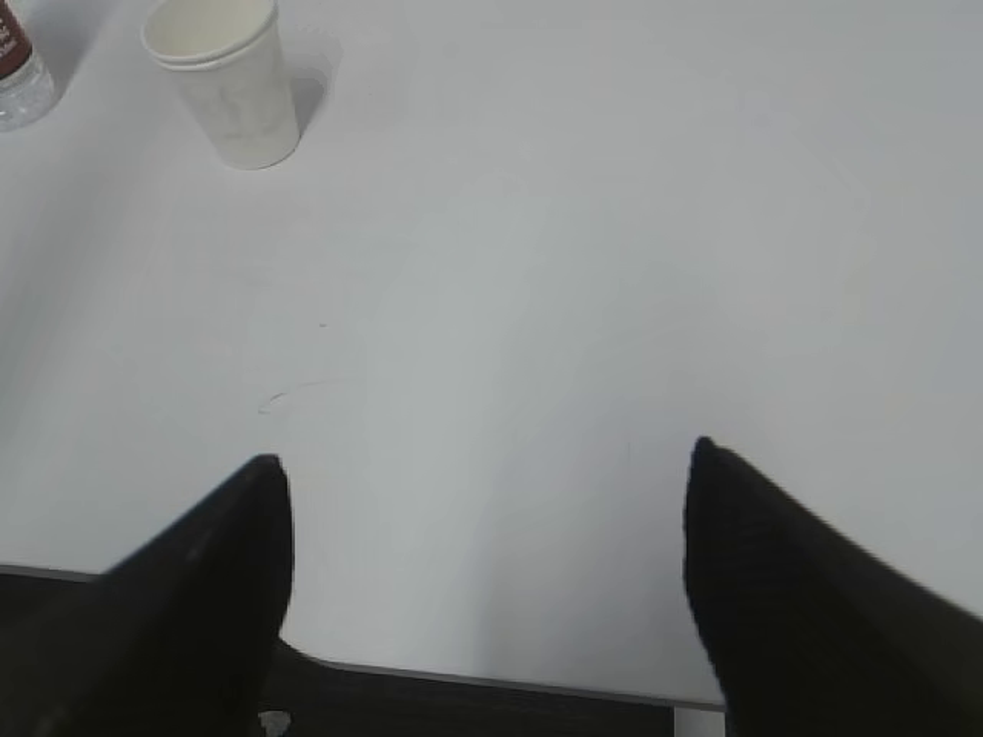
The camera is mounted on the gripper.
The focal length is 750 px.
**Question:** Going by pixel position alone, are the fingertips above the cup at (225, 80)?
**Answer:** No.

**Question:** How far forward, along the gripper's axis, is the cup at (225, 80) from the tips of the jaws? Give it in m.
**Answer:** Roughly 0.338 metres.

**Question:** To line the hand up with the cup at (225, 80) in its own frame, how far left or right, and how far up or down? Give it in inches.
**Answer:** It's 5.4 inches to the left and 1.2 inches up.

